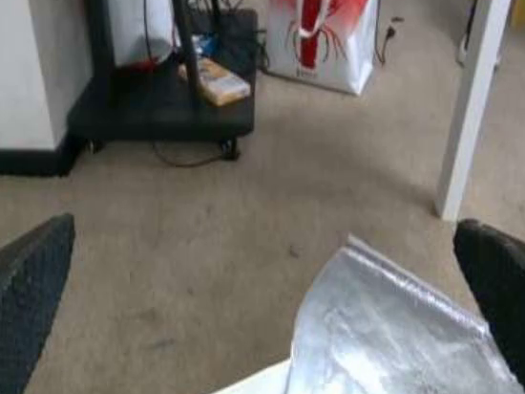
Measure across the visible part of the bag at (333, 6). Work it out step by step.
Real span ≈ 28.0 cm
Edge pixels: (269, 2), (376, 10)
Span in pixels = sqrt((376 - 269)^2 + (10 - 2)^2) = 107 px
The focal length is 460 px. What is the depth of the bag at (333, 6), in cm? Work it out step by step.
Depth = focal length * real span / span in pixels = 460 * 28.0 / 107 = 120.4 cm
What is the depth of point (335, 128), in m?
1.124
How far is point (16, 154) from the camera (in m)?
0.980
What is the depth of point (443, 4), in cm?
182.0
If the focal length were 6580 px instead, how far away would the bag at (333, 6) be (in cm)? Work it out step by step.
Depth = focal length * real span / span in pixels = 6580 * 28.0 / 107 = 1721.9 cm
